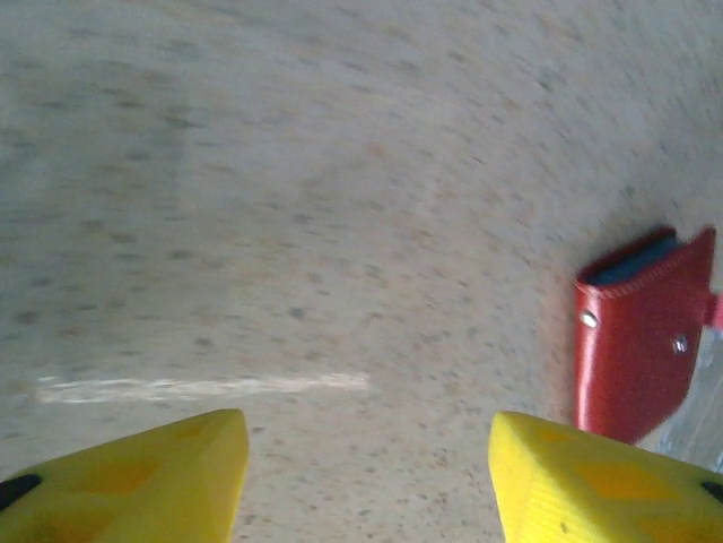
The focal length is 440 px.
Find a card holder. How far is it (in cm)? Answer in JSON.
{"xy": [646, 304], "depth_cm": 18.7}
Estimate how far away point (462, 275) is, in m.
0.160
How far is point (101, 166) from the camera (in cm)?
10.0
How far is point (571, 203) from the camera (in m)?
0.176
